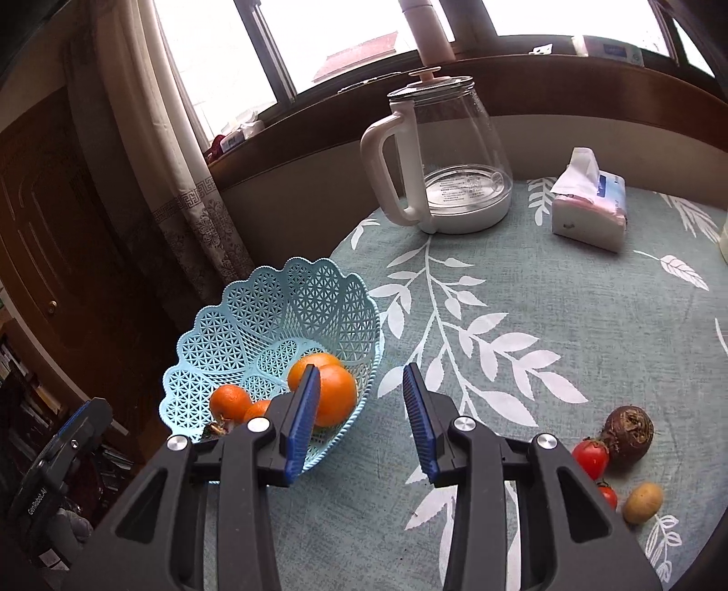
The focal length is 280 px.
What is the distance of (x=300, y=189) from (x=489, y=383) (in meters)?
0.67

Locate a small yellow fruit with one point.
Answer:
(643,503)

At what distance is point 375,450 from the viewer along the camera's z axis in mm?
178

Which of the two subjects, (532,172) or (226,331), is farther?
(532,172)

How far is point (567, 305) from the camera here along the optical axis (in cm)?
19.5

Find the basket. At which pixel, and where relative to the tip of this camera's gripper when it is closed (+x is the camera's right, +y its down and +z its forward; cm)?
(255, 314), offset (-11.7, -2.1, 16.0)

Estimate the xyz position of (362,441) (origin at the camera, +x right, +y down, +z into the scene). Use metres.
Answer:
(0.000, 0.103, 0.186)

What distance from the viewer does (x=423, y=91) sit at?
0.771ft

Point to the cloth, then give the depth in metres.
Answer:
[523, 296], 0.223 metres

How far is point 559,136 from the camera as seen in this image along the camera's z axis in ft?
1.11

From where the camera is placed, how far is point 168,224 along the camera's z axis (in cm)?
80.8

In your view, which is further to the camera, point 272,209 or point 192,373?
point 272,209

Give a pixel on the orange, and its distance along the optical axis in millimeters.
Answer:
(336, 394), 167 millimeters

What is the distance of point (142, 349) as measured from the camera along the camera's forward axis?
1.26 meters

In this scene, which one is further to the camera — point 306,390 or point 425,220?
point 425,220

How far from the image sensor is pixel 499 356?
195 millimetres

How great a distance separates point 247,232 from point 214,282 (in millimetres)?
244

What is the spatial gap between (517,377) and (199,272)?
3.492 feet

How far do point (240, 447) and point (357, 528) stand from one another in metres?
0.13

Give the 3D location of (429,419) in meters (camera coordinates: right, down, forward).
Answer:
(0.021, 0.038, 0.081)

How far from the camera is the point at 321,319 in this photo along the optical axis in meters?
0.27
